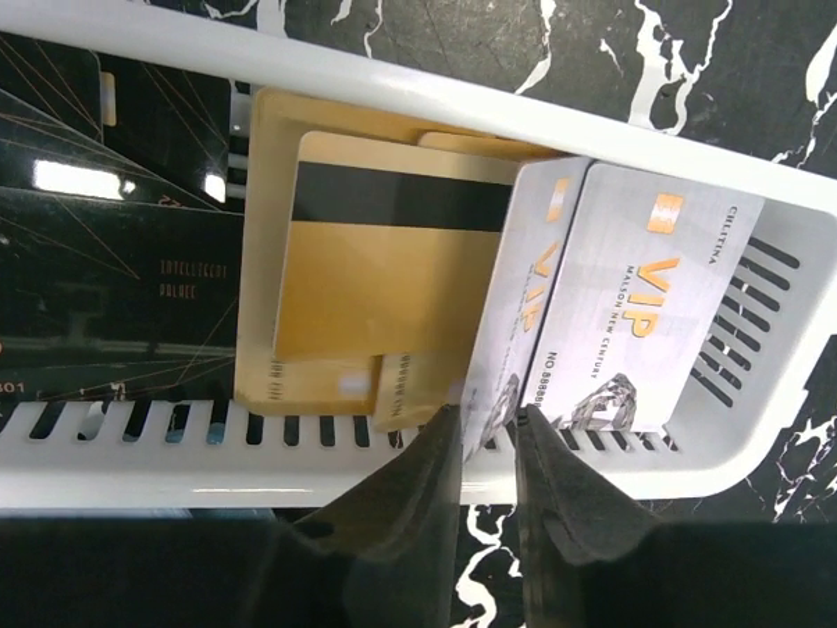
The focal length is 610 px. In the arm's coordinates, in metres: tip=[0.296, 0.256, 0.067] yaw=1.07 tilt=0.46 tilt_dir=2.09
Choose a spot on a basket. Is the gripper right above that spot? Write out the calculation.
Basket: at (24, 455)
Spot straight below the gripper: (473, 385)
Error right in the image ≈ -0.107 m
Error up in the image ≈ -0.002 m
Image right, in the arm's axes = (cos(yaw), sin(yaw)) = (cos(1.07), sin(1.07)) = (0.480, 0.877)
Image up, in the arm's axes = (-sin(yaw), cos(yaw)) = (-0.877, 0.480)
Move = error right · image right + error up · image up = -0.107 · (0.480, 0.877) + (-0.002) · (-0.877, 0.480) = (-0.050, -0.095) m
Target = tip + move = (0.296, 0.256) + (-0.050, -0.095) = (0.246, 0.161) m
Length of the move = √((-0.050)² + (-0.095)²) = 0.107 m
Lined up (within 0.02 m)? 0.107 ≥ 0.02, so no
